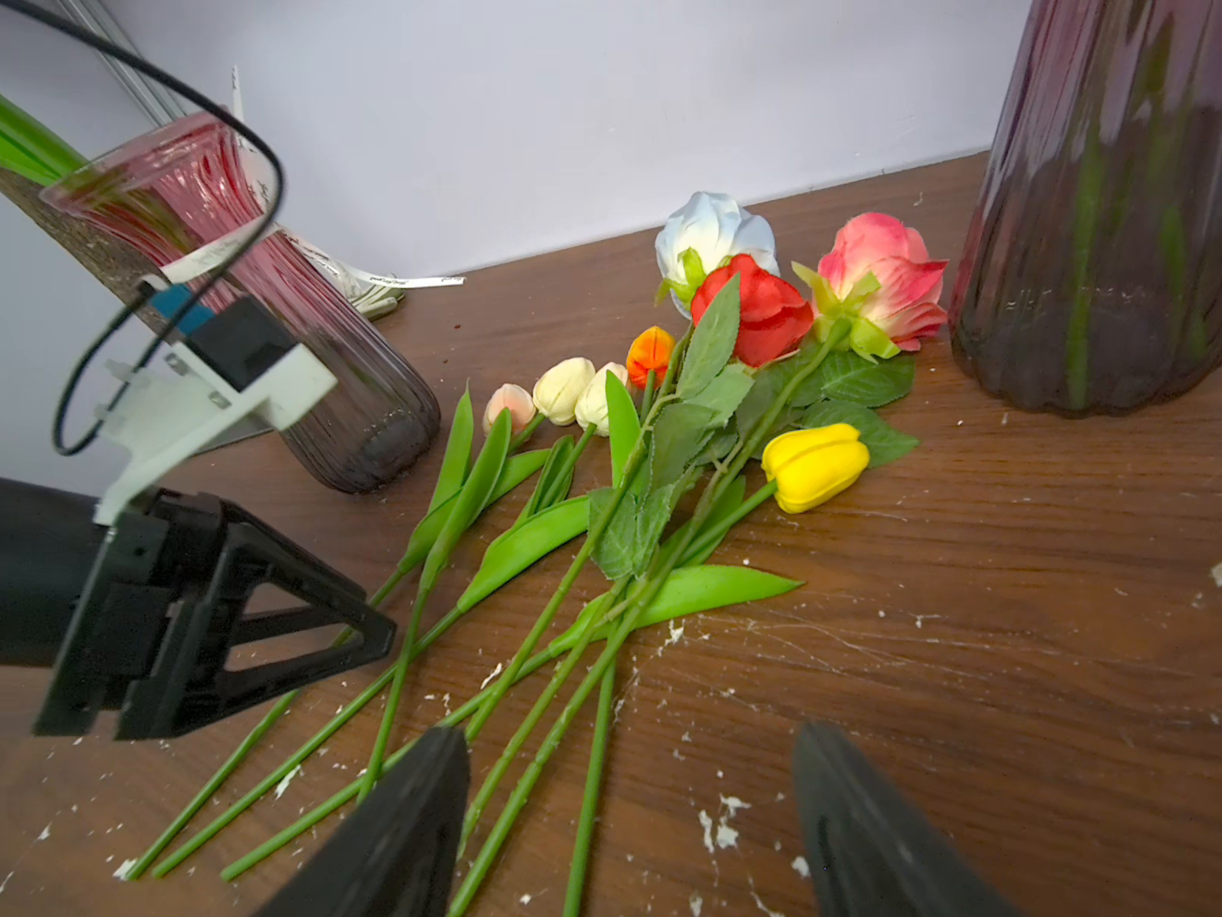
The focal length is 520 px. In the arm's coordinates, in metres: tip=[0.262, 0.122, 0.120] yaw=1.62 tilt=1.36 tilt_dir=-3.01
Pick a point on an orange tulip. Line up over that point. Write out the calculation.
Orange tulip: pixel (648, 353)
Where the gripper would land: (735, 905)
Error right in the image ≈ 0.002 m
Error up in the image ≈ 0.252 m
Image right, in the arm's axes = (cos(yaw), sin(yaw)) = (cos(1.62), sin(1.62)) = (-0.049, 0.999)
Image up, in the arm's axes = (-sin(yaw), cos(yaw)) = (-0.999, -0.049)
Move = error right × image right + error up × image up = 0.002 × (-0.049, 0.999) + 0.252 × (-0.999, -0.049) = (-0.252, -0.010) m
Goal = tip + move = (0.262, 0.122) + (-0.252, -0.010) = (0.010, 0.112) m
Length of the move = √((-0.252)² + (-0.010)²) = 0.252 m
Lined up before moving (within 0.02 m)? 0.252 ≥ 0.02, so no
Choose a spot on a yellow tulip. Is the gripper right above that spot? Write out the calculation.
Yellow tulip: pixel (814, 461)
Where the gripper would land: (735, 905)
Error right in the image ≈ 0.068 m
Error up in the image ≈ 0.135 m
Image right, in the arm's axes = (cos(yaw), sin(yaw)) = (cos(1.62), sin(1.62)) = (-0.049, 0.999)
Image up, in the arm's axes = (-sin(yaw), cos(yaw)) = (-0.999, -0.049)
Move = error right × image right + error up × image up = 0.068 × (-0.049, 0.999) + 0.135 × (-0.999, -0.049) = (-0.138, 0.061) m
Goal = tip + move = (0.262, 0.122) + (-0.138, 0.061) = (0.124, 0.183) m
Length of the move = √((-0.138)² + 0.061²) = 0.151 m
Lined up (within 0.02 m)? 0.151 ≥ 0.02, so no
